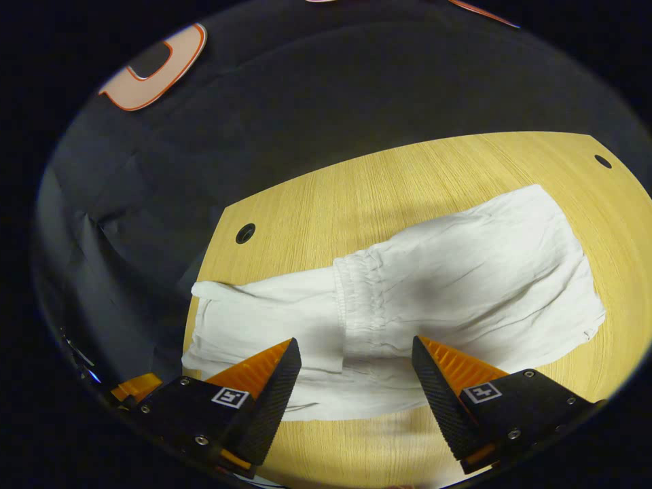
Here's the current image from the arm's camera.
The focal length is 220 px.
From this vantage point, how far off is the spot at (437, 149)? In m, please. 0.359 metres.
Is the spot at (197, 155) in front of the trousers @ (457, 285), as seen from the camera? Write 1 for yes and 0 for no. 0
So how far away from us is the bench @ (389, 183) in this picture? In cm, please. 35.9 centimetres.
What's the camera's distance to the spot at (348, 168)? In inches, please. 17.3 inches.
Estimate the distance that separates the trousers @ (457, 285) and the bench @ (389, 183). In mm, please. 245 millimetres.
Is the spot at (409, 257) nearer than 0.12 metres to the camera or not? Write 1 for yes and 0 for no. 0
